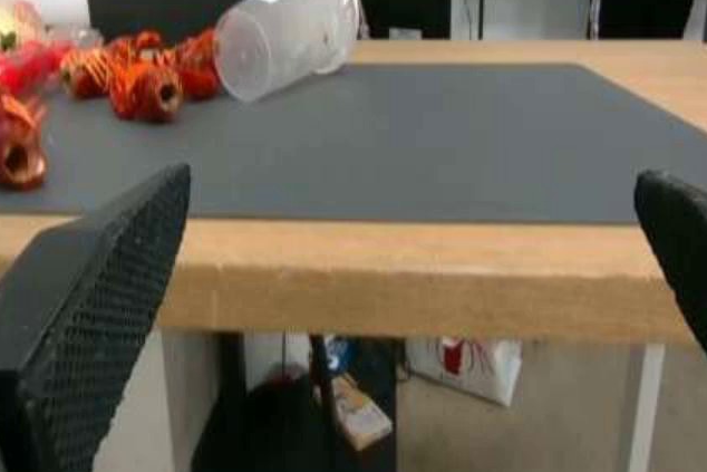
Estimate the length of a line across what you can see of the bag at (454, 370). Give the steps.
Actual size ≈ 27.4 cm
Endpoints: (411, 369), (518, 373)
Size in the image = √((518 − 411)² + (373 − 369)²) = 107 px
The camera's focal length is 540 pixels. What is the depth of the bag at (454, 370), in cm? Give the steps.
Distance from the camera = focal length × actual size / size in the image = 540 × 27.4 / 107 = 138.3 cm
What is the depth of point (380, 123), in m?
0.35
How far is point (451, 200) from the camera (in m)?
0.23
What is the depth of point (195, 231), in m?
0.21
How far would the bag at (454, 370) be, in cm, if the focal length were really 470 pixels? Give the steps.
Distance from the camera = focal length × actual size / size in the image = 470 × 27.4 / 107 = 120.4 cm
